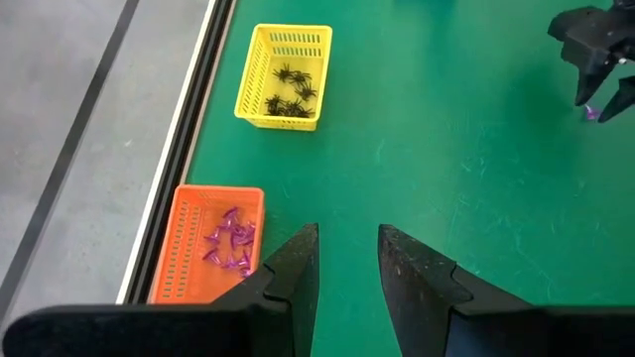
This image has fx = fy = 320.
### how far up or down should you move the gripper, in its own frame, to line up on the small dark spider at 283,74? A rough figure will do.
0.04 m up.

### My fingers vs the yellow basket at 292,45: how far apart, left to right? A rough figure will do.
0.05 m left.

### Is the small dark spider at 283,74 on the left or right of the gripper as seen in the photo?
Left.

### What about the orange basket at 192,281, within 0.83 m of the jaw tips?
Yep.

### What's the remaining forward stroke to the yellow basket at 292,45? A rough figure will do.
Approximately 0.43 m.

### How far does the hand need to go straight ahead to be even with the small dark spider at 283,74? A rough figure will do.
Approximately 0.42 m.

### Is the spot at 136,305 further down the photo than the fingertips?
Yep.

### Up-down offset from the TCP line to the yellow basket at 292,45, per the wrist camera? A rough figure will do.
0.08 m up.

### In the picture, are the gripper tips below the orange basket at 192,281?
Nope.

